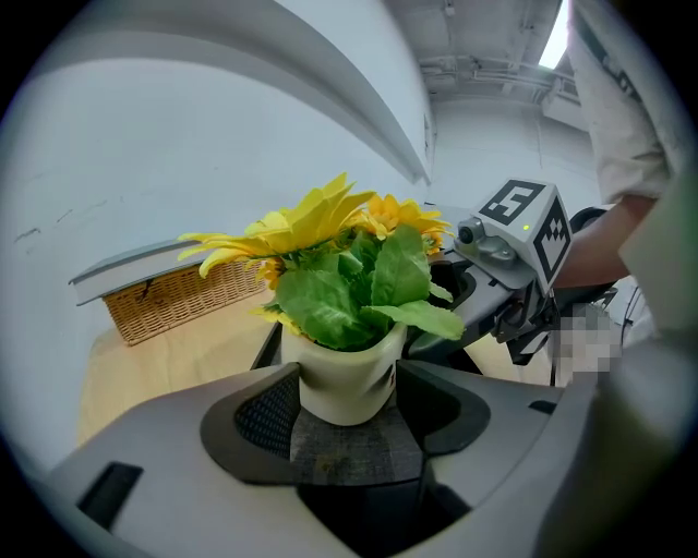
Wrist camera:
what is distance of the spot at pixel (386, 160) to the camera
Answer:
1074 mm
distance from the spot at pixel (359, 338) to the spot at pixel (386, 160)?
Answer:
1394 mm
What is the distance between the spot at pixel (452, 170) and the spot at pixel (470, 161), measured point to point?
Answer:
346 mm
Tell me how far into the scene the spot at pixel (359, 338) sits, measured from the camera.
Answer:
89 mm
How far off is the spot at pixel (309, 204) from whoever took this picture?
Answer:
83 mm
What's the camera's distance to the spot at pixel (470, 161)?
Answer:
1905 mm
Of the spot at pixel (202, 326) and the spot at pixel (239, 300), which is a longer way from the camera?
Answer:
the spot at pixel (239, 300)
